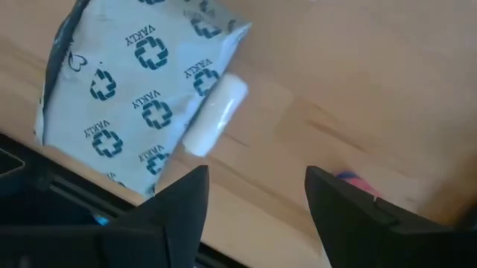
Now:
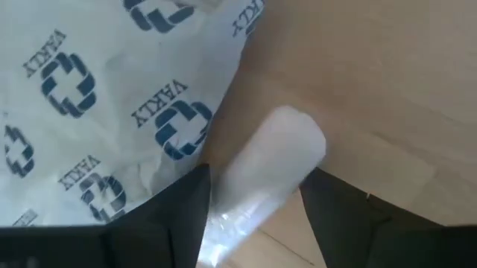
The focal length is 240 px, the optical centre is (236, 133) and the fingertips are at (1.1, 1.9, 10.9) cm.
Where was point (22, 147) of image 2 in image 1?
[108, 83]
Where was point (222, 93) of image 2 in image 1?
[222, 67]
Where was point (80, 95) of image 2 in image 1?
[158, 59]
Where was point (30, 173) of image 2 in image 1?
[111, 98]
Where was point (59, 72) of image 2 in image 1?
[148, 46]
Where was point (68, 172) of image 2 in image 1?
[138, 98]
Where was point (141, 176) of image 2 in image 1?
[183, 103]
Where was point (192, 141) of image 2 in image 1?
[208, 88]
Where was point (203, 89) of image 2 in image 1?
[217, 65]
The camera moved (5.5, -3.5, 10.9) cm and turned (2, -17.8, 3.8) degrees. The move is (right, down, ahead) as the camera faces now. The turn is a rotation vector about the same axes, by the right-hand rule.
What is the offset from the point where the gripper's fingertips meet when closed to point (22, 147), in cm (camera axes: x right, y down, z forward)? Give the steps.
Match in image 1: (108, 83)
Lens distortion: small
Without the rotation = (108, 83) rotated by (-2, 17.8, -3.8) degrees = (191, 102)
Parallax in x = 191 - 22 = 169 px
Pixels from centre = 191 - 236 = -45 px
Depth = (focal length × move right - pixels from centre × move ahead) / parallax = (240 × 5.5 - (-45) × 10.9) / 169 = (1320 - (-490.5)) / 169 = 1810.5 / 169 = 10.7 cm
Right of the camera ≈ -9.7 cm
Down from the camera ≈ 0.7 cm
Offset = (right, down, depth) - fingertips = (-9.7, 0.7, 10.7) - (1.1, 1.9, 10.9) = (-10.8, -1.2, -0.2) cm
Between the fingers? no
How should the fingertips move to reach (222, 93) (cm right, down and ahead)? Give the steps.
Match in image 1: (222, 67)
Lens distortion: small
Without the rotation = (222, 67) rotated by (-2, 17.8, -3.8) degrees = (293, 73)
Parallax in x = 293 - 222 = 71 px
Pixels from centre = 293 - 236 = 57 px
Depth = (focal length × move right - pixels from centre × move ahead) / parallax = (240 × 5.5 - 57 × 10.9) / 71 = (1320 - 621.3) / 71 = 698.7 / 71 = 9.8 cm
Right of the camera = (x - centre x) × depth / focal length = (222 - 236) × 9.8 / 240 = -0.6 cm
Down from the camera = (y - centre y) × depth / focal length = (93 - 133) × 9.8 / 240 = -1.6 cm
Offset = (right, down, depth) - fingertips = (-0.6, -1.6, 9.8) - (1.1, 1.9, 10.9) = (-1.7, -3.5, -1.1) cm
Between the fingers? no
